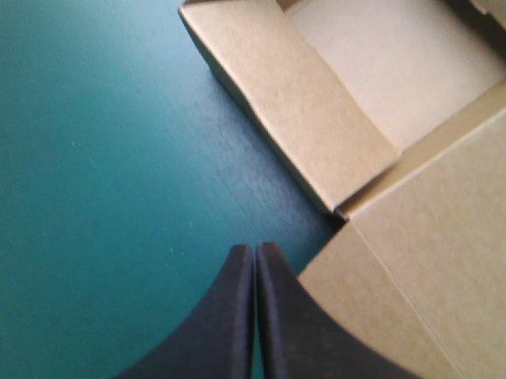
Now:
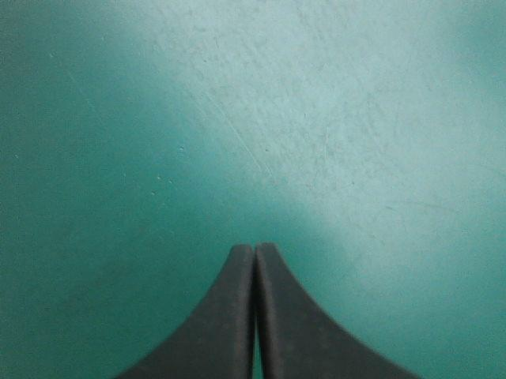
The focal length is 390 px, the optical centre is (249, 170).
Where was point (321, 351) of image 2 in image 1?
on the gripper
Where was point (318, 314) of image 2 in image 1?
on the gripper
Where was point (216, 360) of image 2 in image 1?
on the gripper
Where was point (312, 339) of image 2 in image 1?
on the gripper
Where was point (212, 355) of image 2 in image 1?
on the gripper
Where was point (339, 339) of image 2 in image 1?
on the gripper
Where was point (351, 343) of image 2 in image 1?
on the gripper
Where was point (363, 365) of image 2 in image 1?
on the gripper
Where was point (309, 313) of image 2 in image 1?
on the gripper
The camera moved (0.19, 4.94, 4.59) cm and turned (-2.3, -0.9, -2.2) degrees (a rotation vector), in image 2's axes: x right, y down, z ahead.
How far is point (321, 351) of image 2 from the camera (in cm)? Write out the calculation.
In image 1: it moves with the camera, so can't triangulate
Depth ≈ 6.5 cm
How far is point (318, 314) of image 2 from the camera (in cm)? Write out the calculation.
In image 1: it moves with the camera, so can't triangulate
Depth ≈ 7.8 cm
